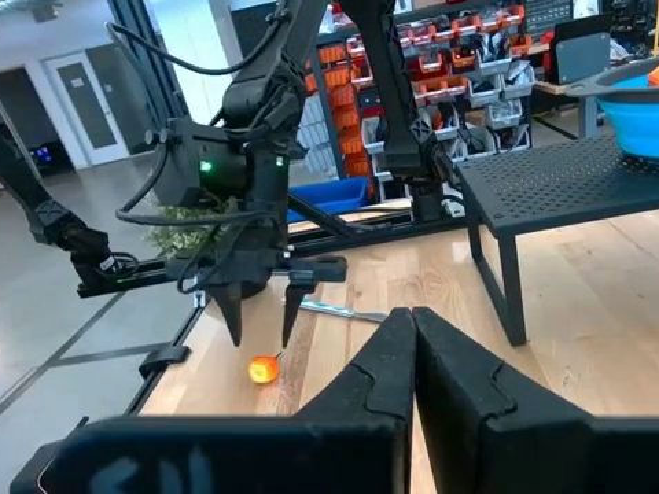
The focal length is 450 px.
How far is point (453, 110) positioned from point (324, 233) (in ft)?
5.462

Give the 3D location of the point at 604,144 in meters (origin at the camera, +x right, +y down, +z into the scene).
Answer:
(0.322, -0.120, 0.493)

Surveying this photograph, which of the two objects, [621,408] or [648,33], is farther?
[648,33]

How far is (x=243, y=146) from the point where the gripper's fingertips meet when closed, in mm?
359

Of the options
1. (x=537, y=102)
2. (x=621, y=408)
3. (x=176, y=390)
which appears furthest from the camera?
(x=537, y=102)

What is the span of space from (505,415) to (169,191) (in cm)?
39.9

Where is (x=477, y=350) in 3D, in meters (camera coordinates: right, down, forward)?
(0.026, 0.019, 0.077)

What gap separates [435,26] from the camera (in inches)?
80.20

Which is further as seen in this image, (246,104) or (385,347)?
(246,104)

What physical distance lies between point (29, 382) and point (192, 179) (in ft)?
7.777

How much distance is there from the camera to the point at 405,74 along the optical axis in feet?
2.062

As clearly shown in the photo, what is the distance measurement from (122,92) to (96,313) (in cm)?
304.3

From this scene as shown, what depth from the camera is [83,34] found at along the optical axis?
4.699 m

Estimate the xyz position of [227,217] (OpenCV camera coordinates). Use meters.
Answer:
(-0.097, -0.028, 0.437)

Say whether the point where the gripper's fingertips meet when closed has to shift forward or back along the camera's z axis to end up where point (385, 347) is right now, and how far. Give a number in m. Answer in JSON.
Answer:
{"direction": "back", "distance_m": 0.028}

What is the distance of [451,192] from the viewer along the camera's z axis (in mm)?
719

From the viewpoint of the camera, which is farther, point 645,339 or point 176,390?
point 176,390

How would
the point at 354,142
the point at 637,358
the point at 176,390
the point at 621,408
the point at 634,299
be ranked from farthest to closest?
1. the point at 354,142
2. the point at 176,390
3. the point at 634,299
4. the point at 637,358
5. the point at 621,408

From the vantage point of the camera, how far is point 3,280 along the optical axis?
378.4 cm

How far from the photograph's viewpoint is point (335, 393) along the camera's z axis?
6.4cm

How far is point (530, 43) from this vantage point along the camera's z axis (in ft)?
6.678

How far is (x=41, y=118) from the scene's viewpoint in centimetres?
498.1

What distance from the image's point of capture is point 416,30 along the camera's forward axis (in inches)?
80.44

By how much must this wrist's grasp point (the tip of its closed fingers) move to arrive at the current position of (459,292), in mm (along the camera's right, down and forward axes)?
(143, 38, 435)

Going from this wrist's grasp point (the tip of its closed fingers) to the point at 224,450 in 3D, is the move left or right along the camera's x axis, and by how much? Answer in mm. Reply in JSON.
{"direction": "left", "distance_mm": 28}

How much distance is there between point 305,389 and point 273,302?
0.667 feet

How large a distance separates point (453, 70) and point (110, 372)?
7.103ft
